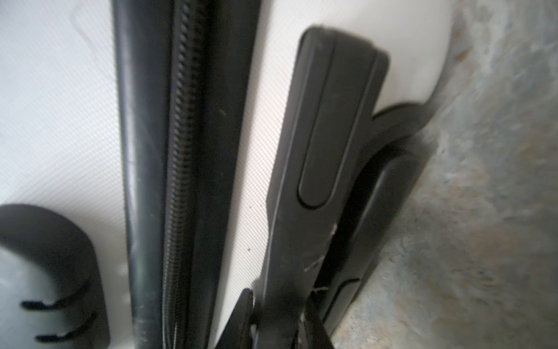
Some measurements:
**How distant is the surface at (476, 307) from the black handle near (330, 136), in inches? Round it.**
3 inches

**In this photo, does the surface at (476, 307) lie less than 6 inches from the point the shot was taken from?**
Yes.

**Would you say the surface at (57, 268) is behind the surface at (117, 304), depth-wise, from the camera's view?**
No.

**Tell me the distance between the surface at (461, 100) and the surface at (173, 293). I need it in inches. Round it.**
Around 6 inches.

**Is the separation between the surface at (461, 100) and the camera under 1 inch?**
No.

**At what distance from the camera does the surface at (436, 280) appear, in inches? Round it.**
About 3 inches from the camera.

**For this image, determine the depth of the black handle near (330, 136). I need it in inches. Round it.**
It's about 2 inches away.

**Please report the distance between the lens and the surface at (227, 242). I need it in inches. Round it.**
I'd say 3 inches.

